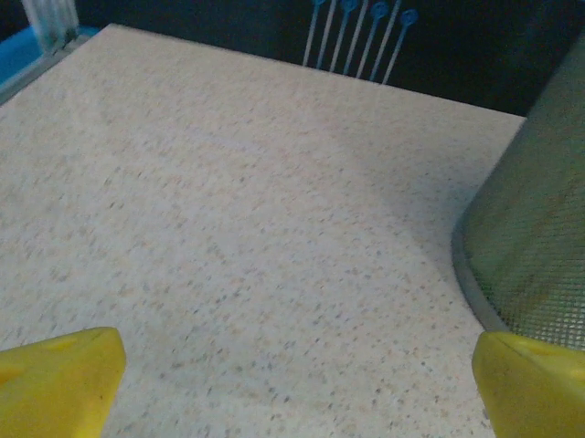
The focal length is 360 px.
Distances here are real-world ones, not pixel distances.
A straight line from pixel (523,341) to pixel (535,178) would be seventeen centimetres long.
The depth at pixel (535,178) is twenty-two centimetres.
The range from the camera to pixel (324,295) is twenty-four centimetres.
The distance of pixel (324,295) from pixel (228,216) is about nine centimetres.
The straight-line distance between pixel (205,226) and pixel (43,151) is fifteen centimetres.
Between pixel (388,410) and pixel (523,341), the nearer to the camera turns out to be pixel (523,341).
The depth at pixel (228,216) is twenty-seven centimetres.
